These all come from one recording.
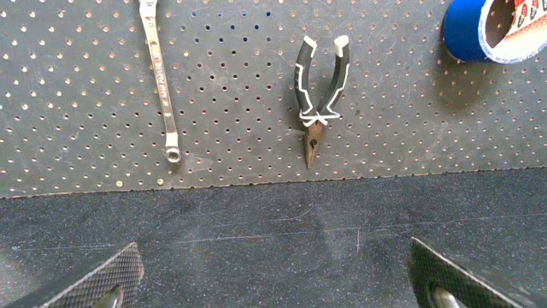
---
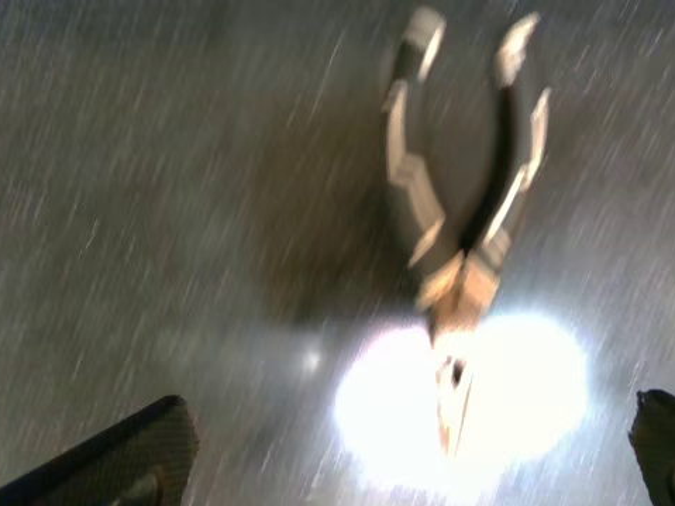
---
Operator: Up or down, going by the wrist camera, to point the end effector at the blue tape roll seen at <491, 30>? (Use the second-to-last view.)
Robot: up
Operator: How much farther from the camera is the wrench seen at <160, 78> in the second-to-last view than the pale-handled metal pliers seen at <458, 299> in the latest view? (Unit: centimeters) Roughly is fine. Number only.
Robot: 13
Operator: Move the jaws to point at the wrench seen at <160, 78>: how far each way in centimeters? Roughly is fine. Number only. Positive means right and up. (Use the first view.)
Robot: -13, +1
